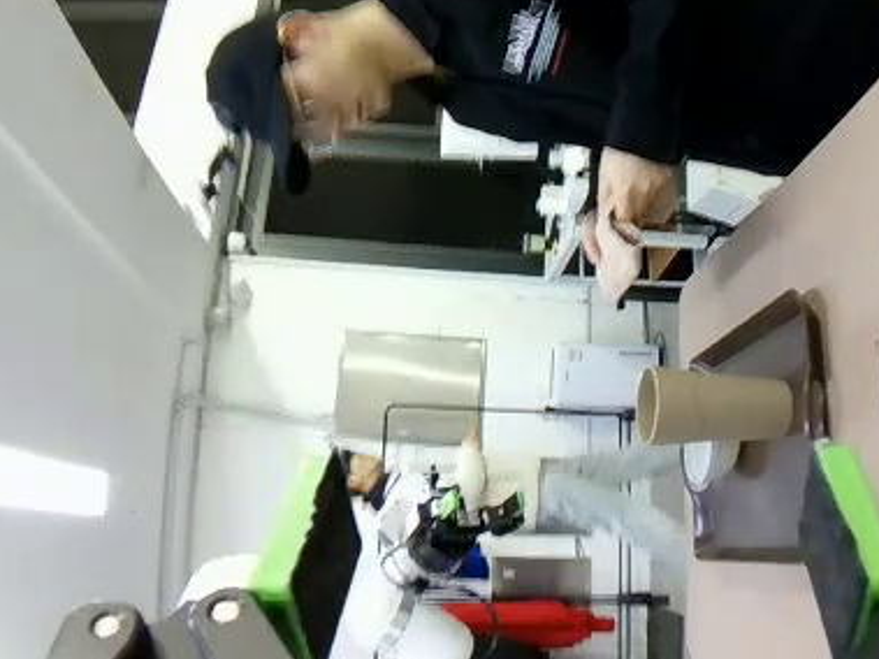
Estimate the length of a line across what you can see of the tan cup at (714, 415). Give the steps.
True size ~ 6.8 cm
Edge pixels: (714, 374), (714, 439)
Apparent size = 439 - 374 = 65 px
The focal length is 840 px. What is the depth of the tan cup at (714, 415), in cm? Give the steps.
Distance = focal length * true size / apparent size = 840 * 6.8 / 65 = 87.9 cm
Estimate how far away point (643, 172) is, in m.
0.931
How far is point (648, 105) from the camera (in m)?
0.906
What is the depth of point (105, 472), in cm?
260.9
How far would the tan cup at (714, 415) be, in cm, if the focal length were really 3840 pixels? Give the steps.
Distance = focal length * true size / apparent size = 3840 * 6.8 / 65 = 401.7 cm
